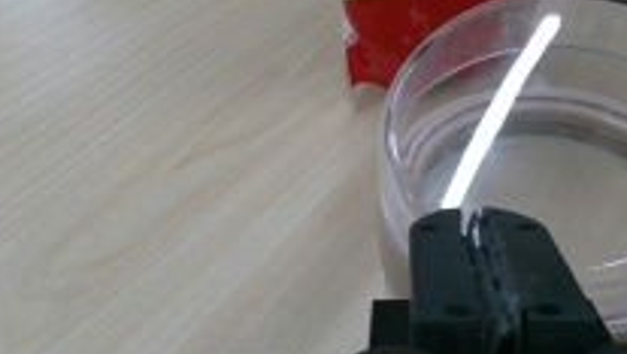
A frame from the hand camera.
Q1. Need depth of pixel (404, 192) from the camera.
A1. 14.4 centimetres

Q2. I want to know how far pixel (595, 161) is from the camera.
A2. 15.5 centimetres

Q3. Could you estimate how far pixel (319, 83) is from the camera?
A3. 34.9 centimetres

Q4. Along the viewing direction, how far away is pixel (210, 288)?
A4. 25.4 centimetres

